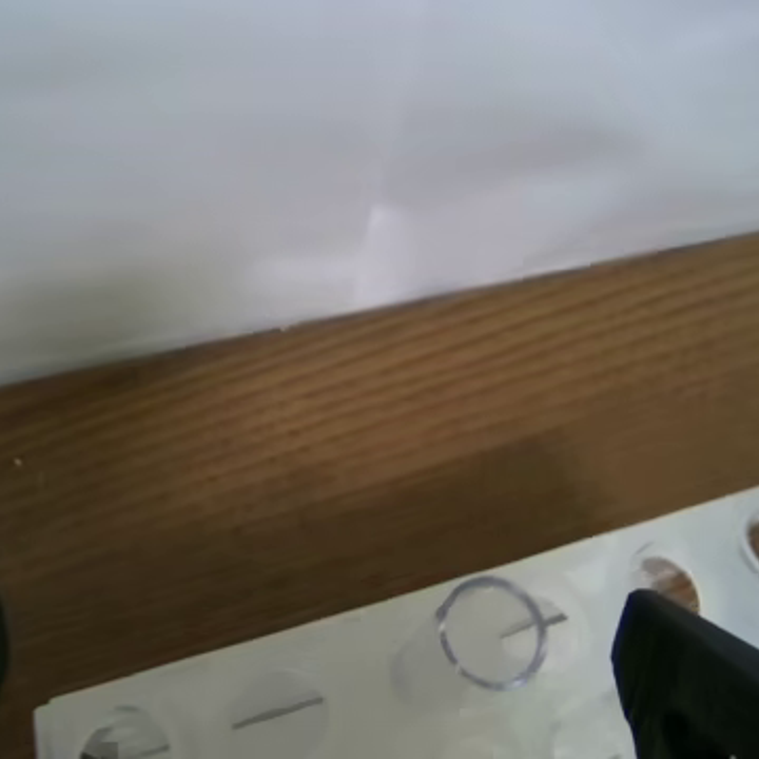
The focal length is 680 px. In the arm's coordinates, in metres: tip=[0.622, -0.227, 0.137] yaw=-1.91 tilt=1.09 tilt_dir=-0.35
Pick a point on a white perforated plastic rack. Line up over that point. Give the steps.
White perforated plastic rack: pixel (372, 658)
Spot straight below the gripper: (300, 702)
Offset right in the image ≈ 0.015 m
Offset up in the image ≈ 0.008 m
Image right, in the arm's axes = (cos(yaw), sin(yaw)) = (cos(-1.91), sin(-1.91)) = (-0.333, -0.943)
Image up, in the arm's axes = (-sin(yaw), cos(yaw)) = (0.943, -0.333)
Move = offset right * image right + offset up * image up = 0.015 * (-0.333, -0.943) + 0.008 * (0.943, -0.333) = (0.003, -0.017) m
Target = tip + move = (0.622, -0.227) + (0.003, -0.017) = (0.625, -0.244) m
Distance to move = sqrt(0.003^2 + (-0.017)^2) = 0.017 m
Lined up before the move (within 0.02 m)? 0.017 < 0.02, so yes
